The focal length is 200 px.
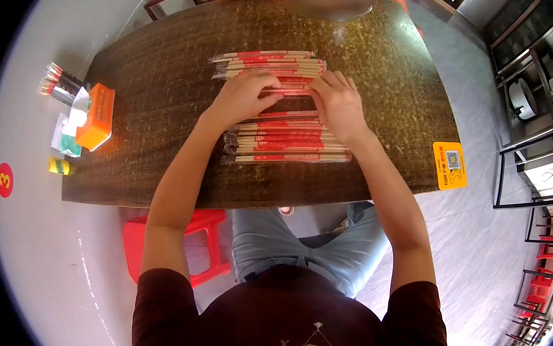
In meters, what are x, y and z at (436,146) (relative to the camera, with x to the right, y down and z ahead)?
(0.323, -0.053, 0.310)

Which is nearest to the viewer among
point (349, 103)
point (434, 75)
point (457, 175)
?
point (349, 103)

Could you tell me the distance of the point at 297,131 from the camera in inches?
12.95

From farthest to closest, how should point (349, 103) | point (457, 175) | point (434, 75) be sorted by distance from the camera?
point (434, 75)
point (457, 175)
point (349, 103)

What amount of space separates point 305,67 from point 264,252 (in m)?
0.46

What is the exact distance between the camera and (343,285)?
0.46 meters

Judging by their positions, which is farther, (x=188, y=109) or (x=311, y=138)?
(x=188, y=109)

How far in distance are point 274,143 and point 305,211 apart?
2.429ft

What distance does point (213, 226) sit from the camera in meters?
0.90

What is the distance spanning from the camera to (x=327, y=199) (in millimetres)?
320

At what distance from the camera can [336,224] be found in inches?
39.16

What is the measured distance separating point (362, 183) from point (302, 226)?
2.253 feet

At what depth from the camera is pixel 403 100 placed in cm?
33.0

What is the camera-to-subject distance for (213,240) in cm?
89.5

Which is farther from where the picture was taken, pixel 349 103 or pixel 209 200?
pixel 209 200

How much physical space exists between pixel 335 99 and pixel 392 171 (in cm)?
13.8

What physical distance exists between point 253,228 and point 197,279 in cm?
51.6

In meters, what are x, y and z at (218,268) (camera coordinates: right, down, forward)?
(-0.287, 0.458, 0.859)

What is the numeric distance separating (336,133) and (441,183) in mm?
249

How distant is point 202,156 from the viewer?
291 mm

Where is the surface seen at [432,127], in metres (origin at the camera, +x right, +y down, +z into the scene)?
(0.320, -0.094, 0.315)

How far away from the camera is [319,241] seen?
1.852 ft

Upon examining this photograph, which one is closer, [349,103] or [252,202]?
[349,103]
